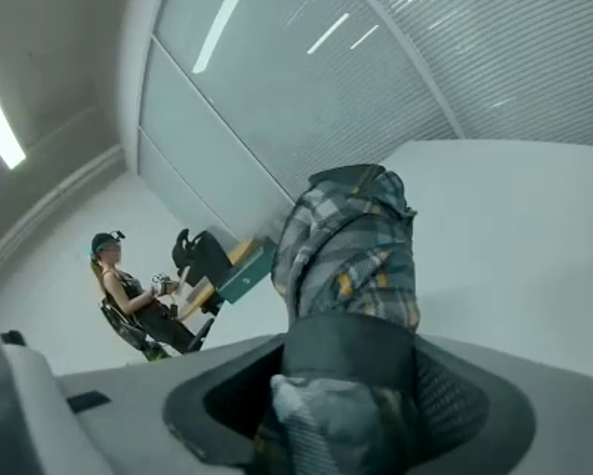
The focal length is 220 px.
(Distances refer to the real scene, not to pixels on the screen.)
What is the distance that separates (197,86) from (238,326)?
4.566ft

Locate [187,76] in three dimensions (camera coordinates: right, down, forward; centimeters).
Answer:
(-74.3, -97.9, 119.7)

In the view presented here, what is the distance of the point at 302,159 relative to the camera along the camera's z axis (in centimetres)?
119.7

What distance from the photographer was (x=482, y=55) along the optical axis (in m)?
0.431

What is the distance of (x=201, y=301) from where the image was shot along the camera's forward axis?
154.2 cm

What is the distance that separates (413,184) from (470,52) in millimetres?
570

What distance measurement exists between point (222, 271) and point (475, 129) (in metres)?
1.270

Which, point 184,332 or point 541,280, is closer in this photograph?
point 541,280

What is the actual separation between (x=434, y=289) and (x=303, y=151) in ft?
3.527

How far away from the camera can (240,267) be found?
2.625 feet

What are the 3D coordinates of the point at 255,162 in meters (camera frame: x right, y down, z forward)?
(-0.274, -0.472, 1.397)

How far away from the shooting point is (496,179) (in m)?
0.254

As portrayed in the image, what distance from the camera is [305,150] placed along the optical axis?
114.4 cm

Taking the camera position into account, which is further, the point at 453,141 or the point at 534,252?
the point at 453,141

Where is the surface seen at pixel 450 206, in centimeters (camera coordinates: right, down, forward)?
(24.9, -4.8, 30.6)

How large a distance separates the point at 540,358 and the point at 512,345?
26 mm

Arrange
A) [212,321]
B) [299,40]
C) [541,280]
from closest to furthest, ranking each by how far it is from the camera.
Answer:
[541,280], [299,40], [212,321]

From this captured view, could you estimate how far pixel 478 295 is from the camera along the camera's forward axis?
0.572 ft

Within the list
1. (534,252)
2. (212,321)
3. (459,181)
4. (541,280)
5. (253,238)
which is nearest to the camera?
(541,280)

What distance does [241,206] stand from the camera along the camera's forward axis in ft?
6.066

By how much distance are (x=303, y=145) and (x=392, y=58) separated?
61.7cm

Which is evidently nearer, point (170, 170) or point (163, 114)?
point (163, 114)

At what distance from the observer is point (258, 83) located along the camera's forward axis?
100.4 cm
